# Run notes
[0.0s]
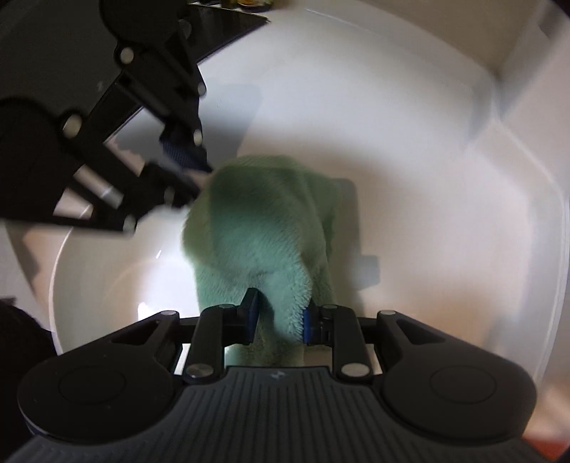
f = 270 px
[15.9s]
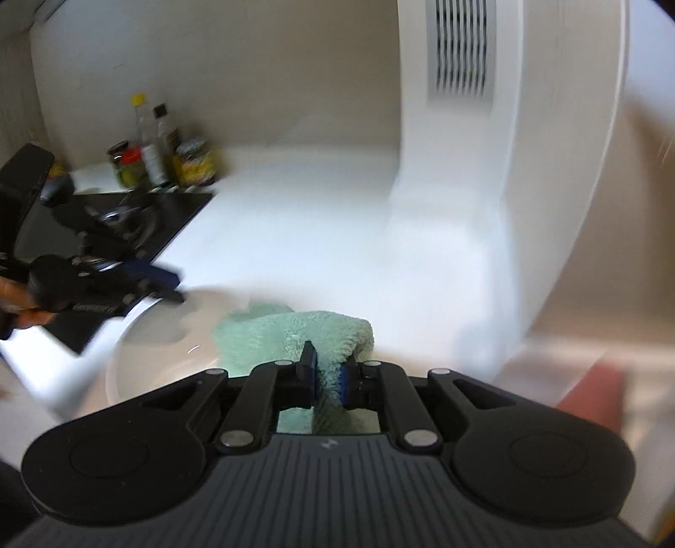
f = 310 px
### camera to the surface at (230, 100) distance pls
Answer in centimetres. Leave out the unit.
52.9

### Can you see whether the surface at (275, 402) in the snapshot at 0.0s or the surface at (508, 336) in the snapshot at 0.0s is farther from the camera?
surface at (508, 336) in the snapshot at 0.0s

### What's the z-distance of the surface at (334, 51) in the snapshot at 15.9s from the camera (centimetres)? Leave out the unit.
42.7

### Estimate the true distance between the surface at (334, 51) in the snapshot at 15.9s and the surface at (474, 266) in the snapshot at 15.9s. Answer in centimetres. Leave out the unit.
42.7

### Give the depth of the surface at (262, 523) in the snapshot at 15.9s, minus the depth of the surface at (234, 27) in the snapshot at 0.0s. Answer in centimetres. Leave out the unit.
-26.0

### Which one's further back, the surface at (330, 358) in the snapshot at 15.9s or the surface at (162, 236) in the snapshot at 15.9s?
surface at (162, 236) in the snapshot at 15.9s

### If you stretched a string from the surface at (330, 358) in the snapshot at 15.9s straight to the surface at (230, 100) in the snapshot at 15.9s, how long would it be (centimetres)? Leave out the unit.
62.4

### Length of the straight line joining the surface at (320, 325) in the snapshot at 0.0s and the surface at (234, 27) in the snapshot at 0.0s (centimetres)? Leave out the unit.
42.2

